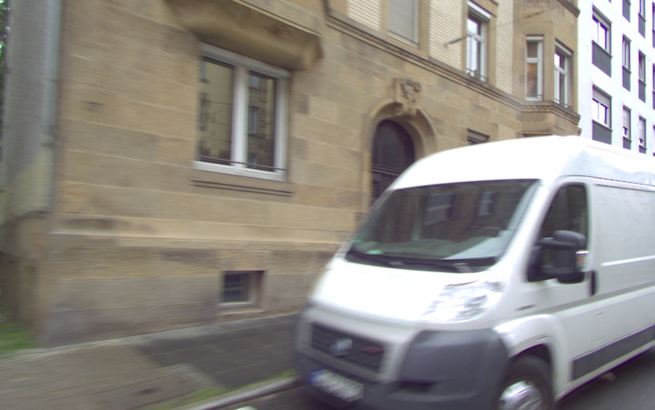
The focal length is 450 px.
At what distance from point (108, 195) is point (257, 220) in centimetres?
226

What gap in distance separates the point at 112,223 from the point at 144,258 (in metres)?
0.60

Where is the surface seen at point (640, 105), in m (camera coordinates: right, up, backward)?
(13.90, 4.24, -20.10)

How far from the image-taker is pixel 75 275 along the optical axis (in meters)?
5.55

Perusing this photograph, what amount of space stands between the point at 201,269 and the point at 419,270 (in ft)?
13.1

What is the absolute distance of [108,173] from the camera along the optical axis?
19.4ft

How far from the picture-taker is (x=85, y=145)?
5.78 metres

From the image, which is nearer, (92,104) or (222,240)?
(92,104)

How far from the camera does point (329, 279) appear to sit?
402 cm

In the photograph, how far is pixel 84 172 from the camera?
5.76 m

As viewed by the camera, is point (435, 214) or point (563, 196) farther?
point (435, 214)

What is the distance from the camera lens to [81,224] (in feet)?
18.6

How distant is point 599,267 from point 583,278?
1.06 feet

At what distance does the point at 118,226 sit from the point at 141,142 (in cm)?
114

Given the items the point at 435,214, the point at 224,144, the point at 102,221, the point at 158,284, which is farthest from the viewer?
the point at 224,144

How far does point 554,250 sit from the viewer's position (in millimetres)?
3248

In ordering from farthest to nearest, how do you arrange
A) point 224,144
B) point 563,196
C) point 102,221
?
1. point 224,144
2. point 102,221
3. point 563,196

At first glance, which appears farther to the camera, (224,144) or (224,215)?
(224,144)

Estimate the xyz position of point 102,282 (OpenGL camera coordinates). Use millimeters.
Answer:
(-2866, -950, -5736)

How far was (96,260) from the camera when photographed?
5.71 metres

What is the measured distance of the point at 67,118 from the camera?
5.66 meters

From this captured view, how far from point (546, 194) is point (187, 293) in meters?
4.91

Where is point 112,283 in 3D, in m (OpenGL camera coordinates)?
(-2.78, -0.98, -5.82)
